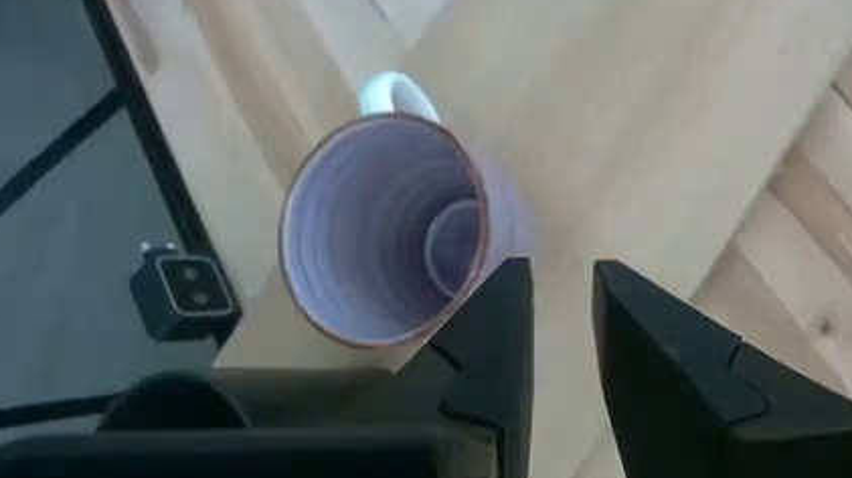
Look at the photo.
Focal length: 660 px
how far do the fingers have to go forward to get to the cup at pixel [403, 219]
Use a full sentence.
Only counting the approach direction, the cup at pixel [403, 219] is forward of the fingertip plane by 19.0cm.

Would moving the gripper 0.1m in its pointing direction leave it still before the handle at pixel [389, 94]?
yes

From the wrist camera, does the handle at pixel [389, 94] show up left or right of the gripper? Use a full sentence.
Aligning the TCP with the handle at pixel [389, 94] requires a shift to the left.

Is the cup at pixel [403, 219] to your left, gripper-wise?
yes

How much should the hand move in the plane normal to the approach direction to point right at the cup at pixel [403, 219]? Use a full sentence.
The in-plane displacement from the gripper axis to the cup at pixel [403, 219] amounts to 6.5cm left and 7.5cm down.

